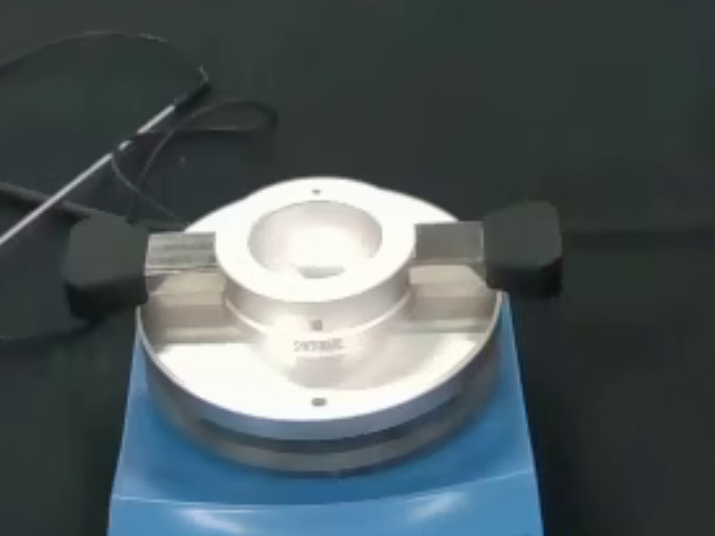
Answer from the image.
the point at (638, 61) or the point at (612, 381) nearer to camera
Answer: the point at (612, 381)
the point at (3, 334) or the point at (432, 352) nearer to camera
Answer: the point at (432, 352)
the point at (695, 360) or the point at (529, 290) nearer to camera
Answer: the point at (529, 290)
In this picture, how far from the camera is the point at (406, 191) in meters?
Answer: roughly 0.832 meters
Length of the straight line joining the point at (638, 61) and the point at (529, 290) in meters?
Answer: roughly 0.358 meters
